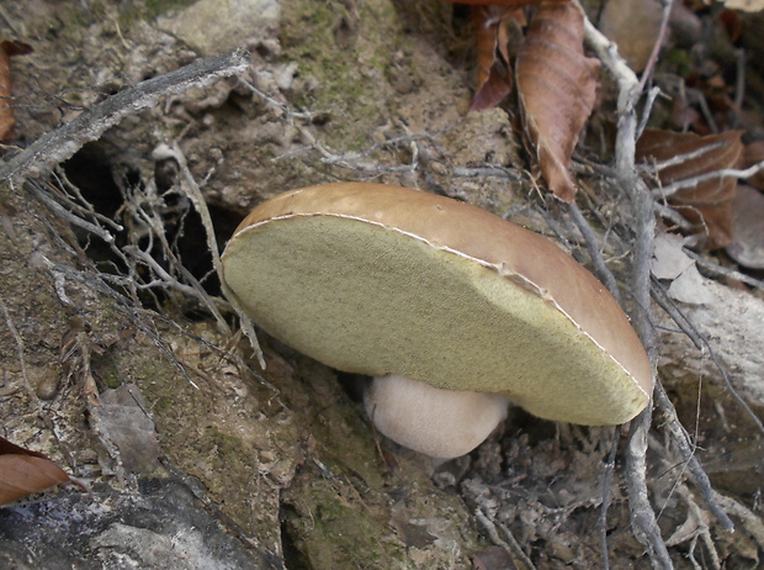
(1) The dry brown leaf at pixel (705, 193): more than 0.16 meters from the lens or not? Return a boolean.
Solution: True
(2) What's farther from the viewpoint: the thin dry stick at pixel (213, 244) or the mushroom at pixel (438, 312)?
Solution: The thin dry stick.
(3) Can you tell how far the white mushroom stem at pixel (433, 416) is from the camera?
Solution: About 0.285 meters.
(4) Does the spot at pixel (731, 433) appear closer to the camera than the spot at pixel (240, 479) in this picture? Return a boolean.
Solution: False
(5) Say the depth of the spot at pixel (120, 104).
Solution: About 0.259 meters.
(6) Please verify whether the lens is less than 0.5 meters from the spot at pixel (341, 379). Return a boolean.
Solution: True
